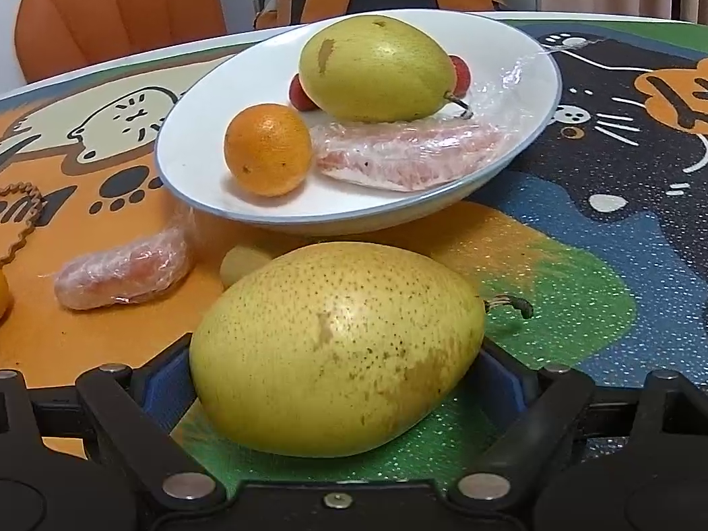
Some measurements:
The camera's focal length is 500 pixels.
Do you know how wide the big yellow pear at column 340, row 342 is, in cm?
around 7.2 centimetres
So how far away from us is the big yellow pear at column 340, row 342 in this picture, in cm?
around 10.6 centimetres
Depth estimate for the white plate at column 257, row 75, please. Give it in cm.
around 30.6 centimetres
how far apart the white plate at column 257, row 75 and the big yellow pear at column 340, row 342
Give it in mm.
around 237 millimetres
